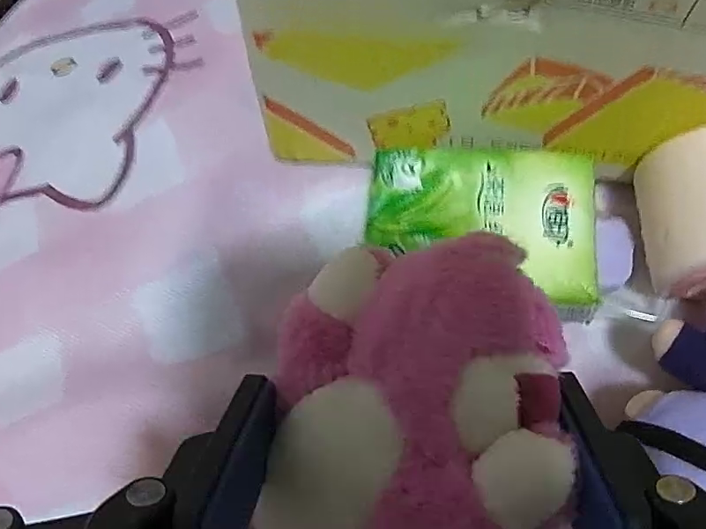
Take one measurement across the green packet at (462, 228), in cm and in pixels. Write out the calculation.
True size ≈ 7.1 cm
Edge pixels: (366, 221), (594, 239)
Size in the image = sqrt((594 - 366)^2 + (239 - 221)^2) = 229 px
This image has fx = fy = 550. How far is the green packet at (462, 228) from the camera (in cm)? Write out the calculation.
Depth = focal length * true size / size in the image = 550 * 7.1 / 229 = 17.1 cm
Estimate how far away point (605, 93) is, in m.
0.16
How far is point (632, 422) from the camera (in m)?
0.13
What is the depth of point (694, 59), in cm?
14.0
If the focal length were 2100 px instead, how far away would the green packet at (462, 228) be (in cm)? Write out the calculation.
Depth = focal length * true size / size in the image = 2100 * 7.1 / 229 = 65.1 cm
